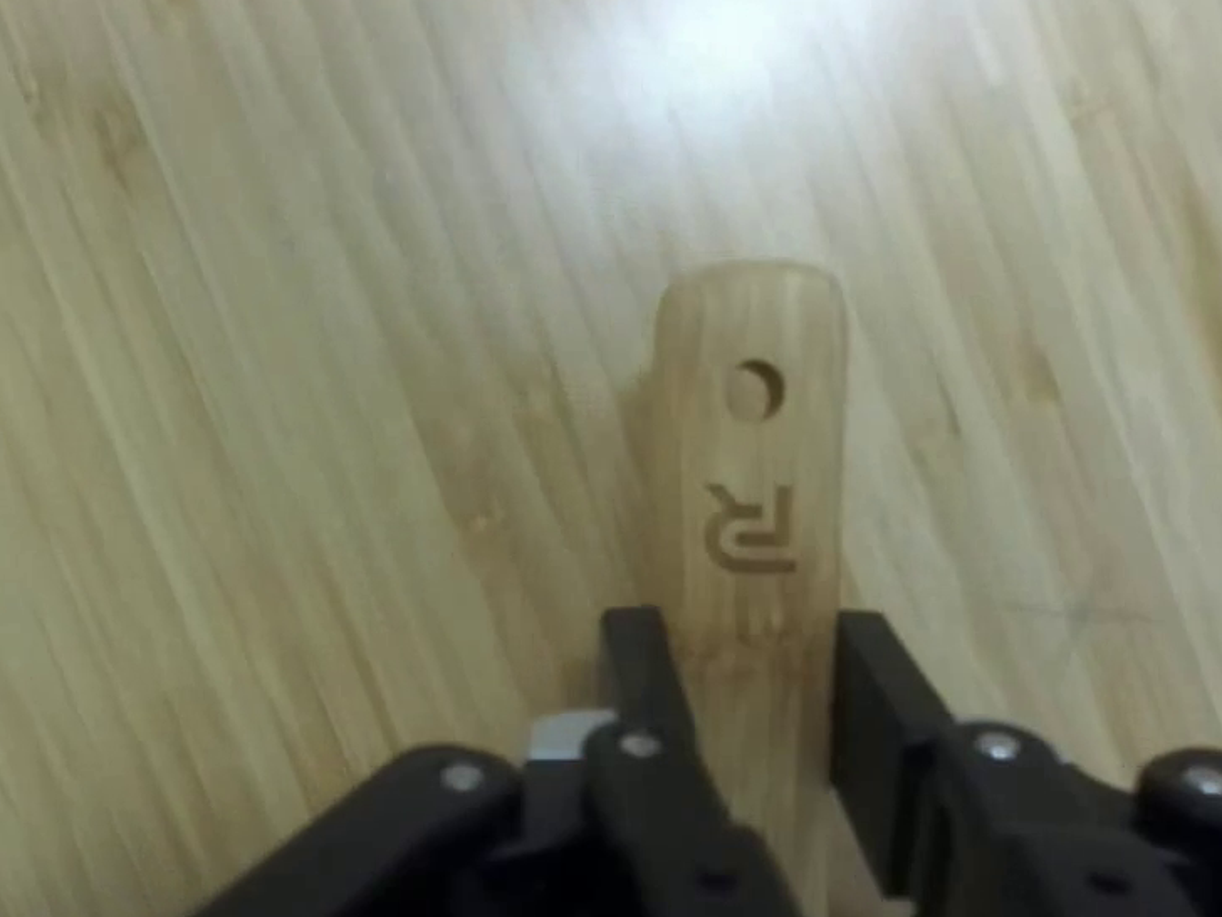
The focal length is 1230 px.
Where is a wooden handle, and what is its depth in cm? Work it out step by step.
Pixel: (746, 393)
Endpoints: (653, 591), (838, 596)
Size in pixels = √((838 - 653)² + (596 - 591)²) = 185 px
Real size ≈ 2.5 cm
Distance = focal length · real size / size in pixels = 1230 · 2.5 / 185 = 16.6 cm
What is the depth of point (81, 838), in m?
0.20
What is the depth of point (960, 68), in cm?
18.9
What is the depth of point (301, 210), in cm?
19.5
